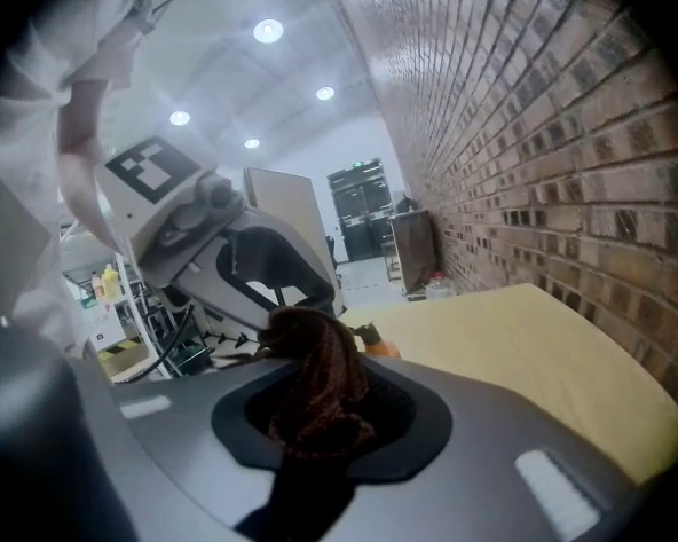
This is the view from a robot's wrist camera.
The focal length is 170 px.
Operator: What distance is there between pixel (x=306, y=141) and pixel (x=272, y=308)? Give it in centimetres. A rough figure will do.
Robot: about 649 centimetres
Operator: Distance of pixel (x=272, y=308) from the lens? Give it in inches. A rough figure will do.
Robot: about 4 inches
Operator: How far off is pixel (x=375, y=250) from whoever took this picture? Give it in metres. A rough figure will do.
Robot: about 5.33 metres
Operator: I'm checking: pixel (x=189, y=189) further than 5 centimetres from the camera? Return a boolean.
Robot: true
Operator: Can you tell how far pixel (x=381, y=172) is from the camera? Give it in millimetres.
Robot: about 4693 millimetres
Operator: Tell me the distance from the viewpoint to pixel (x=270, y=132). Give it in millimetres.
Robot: about 4834 millimetres
